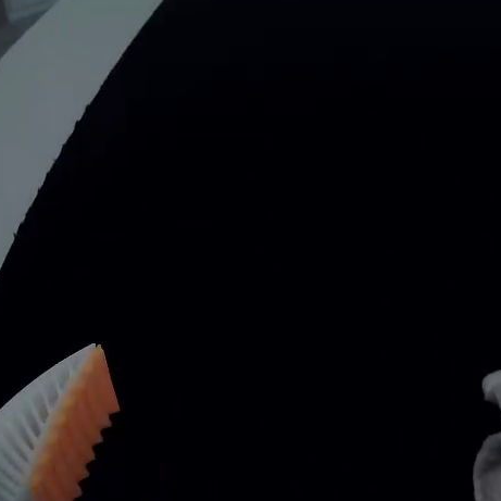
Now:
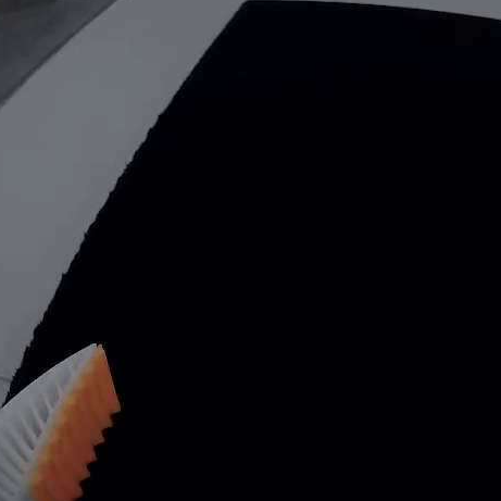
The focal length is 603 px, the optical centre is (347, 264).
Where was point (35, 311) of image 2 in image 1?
out of view
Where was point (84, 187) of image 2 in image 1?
[16, 190]
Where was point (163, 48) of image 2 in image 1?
[93, 44]
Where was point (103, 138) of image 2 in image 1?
[35, 139]
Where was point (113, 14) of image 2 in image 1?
[46, 21]
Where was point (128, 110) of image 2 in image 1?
[58, 108]
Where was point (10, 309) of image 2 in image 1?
out of view
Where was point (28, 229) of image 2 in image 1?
out of view
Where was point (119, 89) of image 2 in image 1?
[49, 90]
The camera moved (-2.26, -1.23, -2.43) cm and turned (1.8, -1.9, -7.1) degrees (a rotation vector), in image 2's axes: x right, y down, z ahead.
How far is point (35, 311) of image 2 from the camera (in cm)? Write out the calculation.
In image 1: out of view, so can't triangulate
Estimated depth ≈ 29.7 cm
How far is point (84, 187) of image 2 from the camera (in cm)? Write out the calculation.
In image 1: (16, 190)
Lens distortion: too large to triangulate
Estimated depth ≈ 38.0 cm
